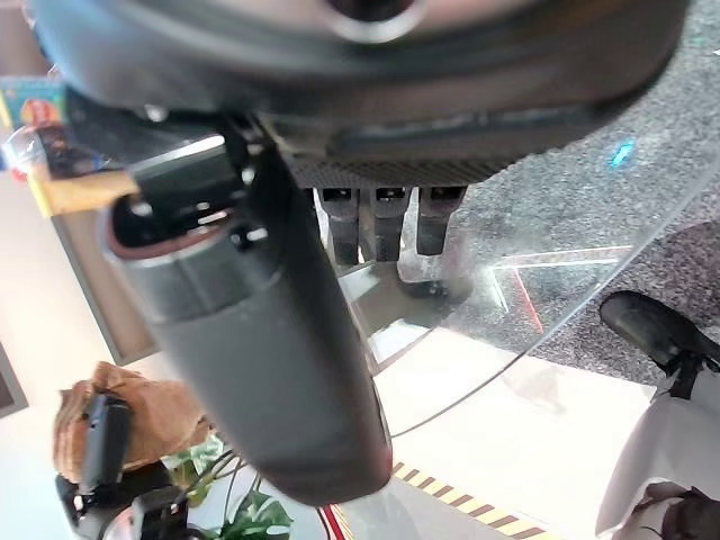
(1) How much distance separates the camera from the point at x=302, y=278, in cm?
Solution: 6.8
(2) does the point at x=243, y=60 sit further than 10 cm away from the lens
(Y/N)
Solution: N
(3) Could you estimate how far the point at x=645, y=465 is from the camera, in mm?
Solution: 278
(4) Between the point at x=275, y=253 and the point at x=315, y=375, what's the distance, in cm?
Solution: 3.1
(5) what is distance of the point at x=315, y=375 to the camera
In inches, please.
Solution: 3.1
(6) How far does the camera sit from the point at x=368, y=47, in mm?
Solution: 45
